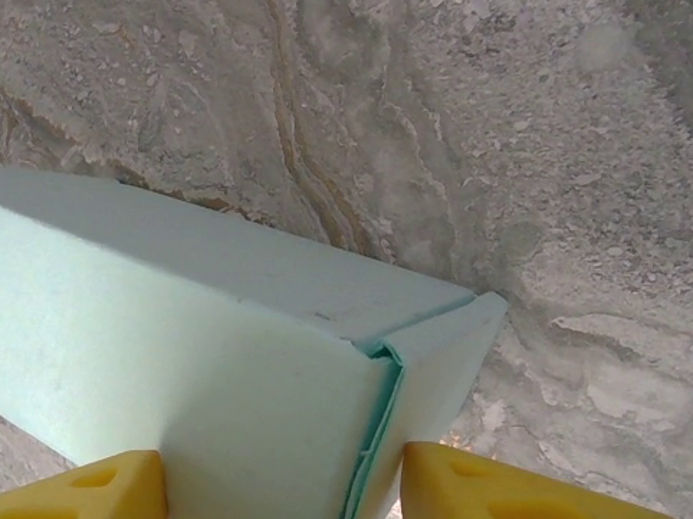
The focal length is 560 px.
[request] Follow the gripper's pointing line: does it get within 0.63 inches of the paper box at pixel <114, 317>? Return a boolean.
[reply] False
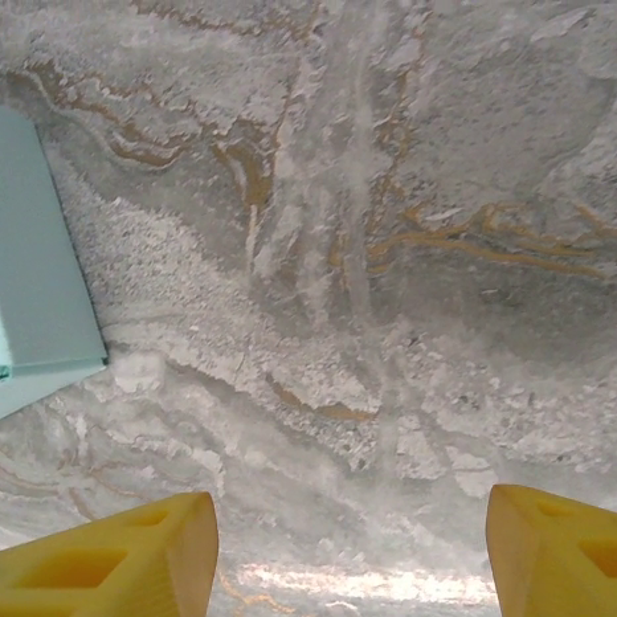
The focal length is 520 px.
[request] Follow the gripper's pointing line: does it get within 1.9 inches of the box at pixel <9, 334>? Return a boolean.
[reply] False
